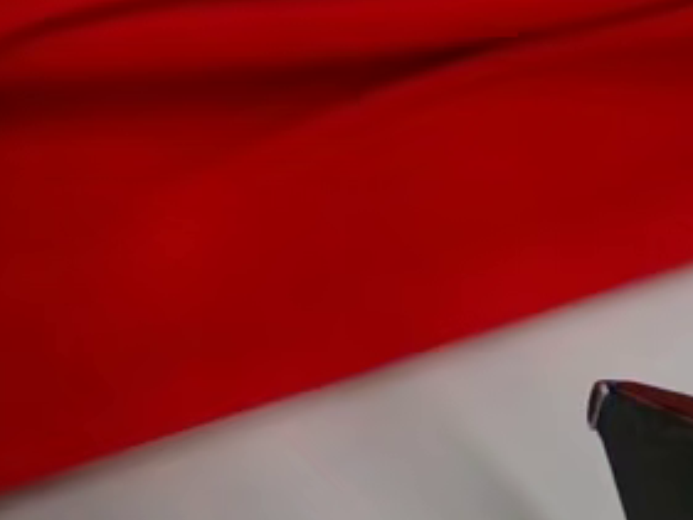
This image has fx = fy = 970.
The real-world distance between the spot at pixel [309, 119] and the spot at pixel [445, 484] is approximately 65 millimetres.
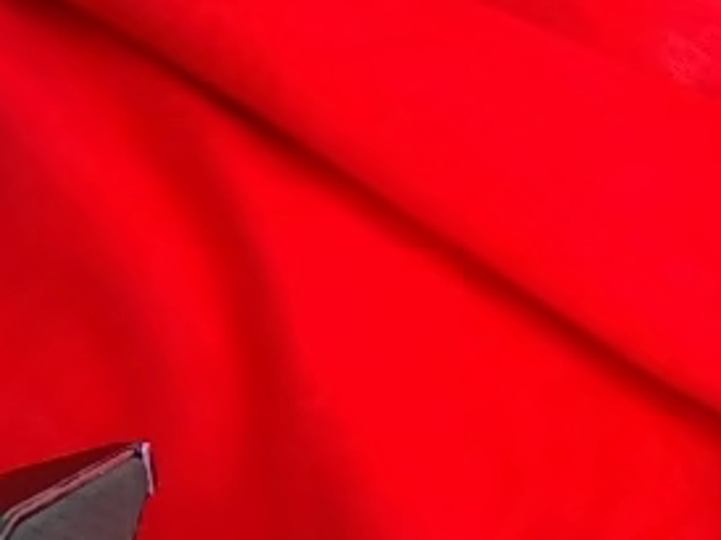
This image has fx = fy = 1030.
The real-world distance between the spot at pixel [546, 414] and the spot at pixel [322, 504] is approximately 29 millimetres.
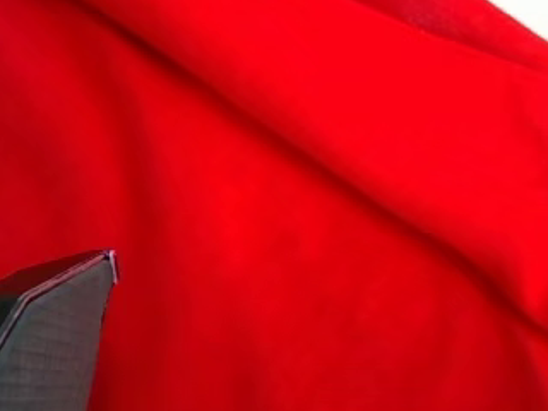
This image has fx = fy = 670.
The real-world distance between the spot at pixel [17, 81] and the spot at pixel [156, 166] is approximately 33 millimetres.
